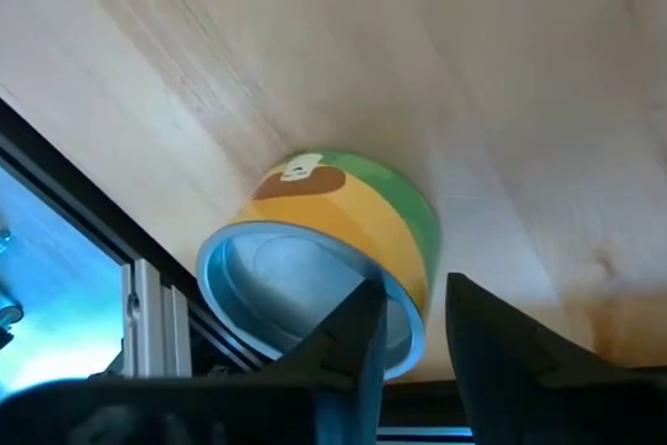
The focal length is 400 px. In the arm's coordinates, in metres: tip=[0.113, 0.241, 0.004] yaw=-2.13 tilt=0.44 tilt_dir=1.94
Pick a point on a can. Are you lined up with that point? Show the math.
Can: at (336, 242)
Spot straight below the gripper: (423, 288)
Offset right in the picture: about -0.020 m
Offset up in the picture: about 0.021 m
Picture right, in the arm's axes = (cos(yaw), sin(yaw)) = (cos(-2.13), sin(-2.13)) = (-0.531, -0.848)
Picture up, in the arm's axes = (-sin(yaw), cos(yaw)) = (0.848, -0.531)
Move = offset right * picture right + offset up * picture up = -0.020 * (-0.531, -0.848) + 0.021 * (0.848, -0.531) = (0.028, 0.006) m
Goal = tip + move = (0.113, 0.241) + (0.028, 0.006) = (0.141, 0.247) m
Distance to move = sqrt(0.028^2 + 0.006^2) = 0.029 m
Lined up (within 0.02 m)? 0.029 >= 0.02, so no
